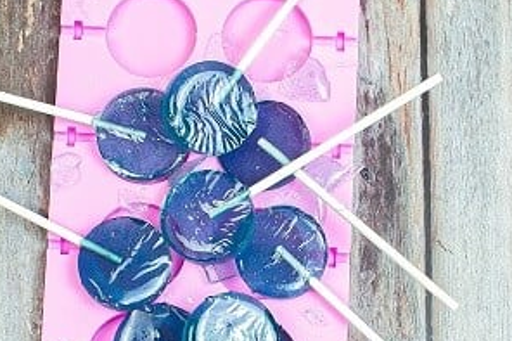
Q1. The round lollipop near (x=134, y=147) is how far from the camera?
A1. Somewhere near 70.6 centimeters.

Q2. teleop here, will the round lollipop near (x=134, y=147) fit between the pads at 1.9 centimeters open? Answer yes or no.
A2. No

